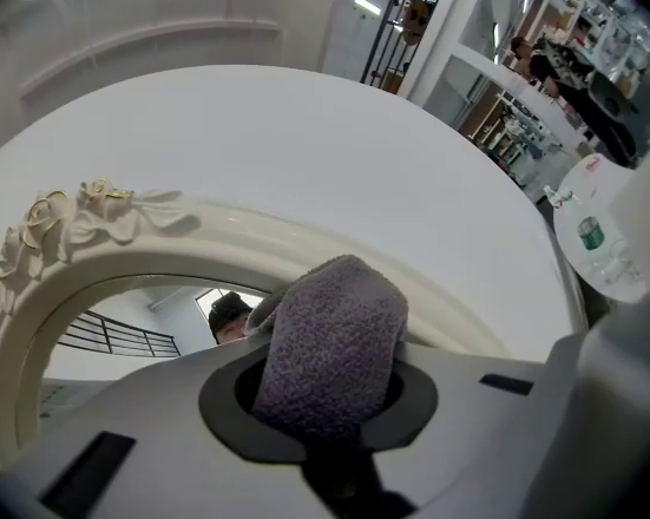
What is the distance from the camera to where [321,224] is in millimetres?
117

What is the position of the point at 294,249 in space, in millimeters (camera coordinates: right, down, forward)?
(-18, -6, 104)

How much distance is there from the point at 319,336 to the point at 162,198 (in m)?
0.129

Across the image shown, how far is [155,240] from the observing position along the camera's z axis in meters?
0.082

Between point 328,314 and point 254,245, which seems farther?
point 254,245

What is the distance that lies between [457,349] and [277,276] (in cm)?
12.8

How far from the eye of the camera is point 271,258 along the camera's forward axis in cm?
9.8

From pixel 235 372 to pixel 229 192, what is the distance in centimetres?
10.6

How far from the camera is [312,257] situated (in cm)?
10.5

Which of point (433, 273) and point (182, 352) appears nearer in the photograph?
point (433, 273)

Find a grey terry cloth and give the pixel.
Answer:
(333, 328)

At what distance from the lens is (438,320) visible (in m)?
0.107

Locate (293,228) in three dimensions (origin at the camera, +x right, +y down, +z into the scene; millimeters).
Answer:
(-20, -20, 109)

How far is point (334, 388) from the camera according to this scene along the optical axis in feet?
0.218

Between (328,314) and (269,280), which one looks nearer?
(328,314)

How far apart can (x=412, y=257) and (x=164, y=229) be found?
0.169 m

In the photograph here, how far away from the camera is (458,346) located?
102 mm

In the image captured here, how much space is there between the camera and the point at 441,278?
12.6 centimetres
